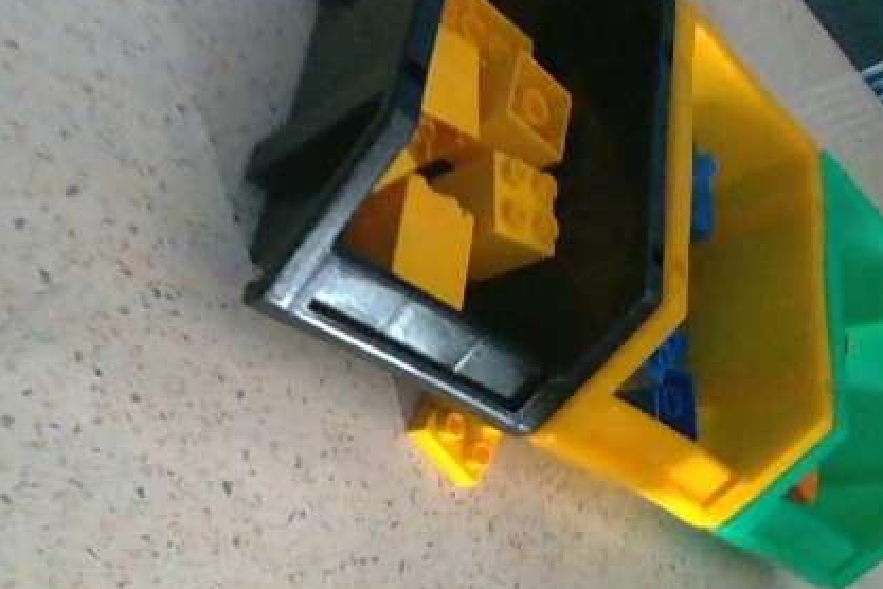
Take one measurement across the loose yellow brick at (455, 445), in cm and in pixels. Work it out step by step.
True span ≈ 3.3 cm
Edges: (408, 422), (490, 463)
Span in pixels = sqrt((490 - 408)^2 + (463 - 422)^2) = 92 px
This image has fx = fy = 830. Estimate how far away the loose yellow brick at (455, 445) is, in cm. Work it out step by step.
Distance from the camera = focal length * true span / span in pixels = 830 * 3.3 / 92 = 29.8 cm
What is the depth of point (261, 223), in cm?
26.9
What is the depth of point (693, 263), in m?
0.40
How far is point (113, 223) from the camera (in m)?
0.24
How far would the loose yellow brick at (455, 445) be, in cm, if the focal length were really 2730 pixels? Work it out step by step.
Distance from the camera = focal length * true span / span in pixels = 2730 * 3.3 / 92 = 97.9 cm
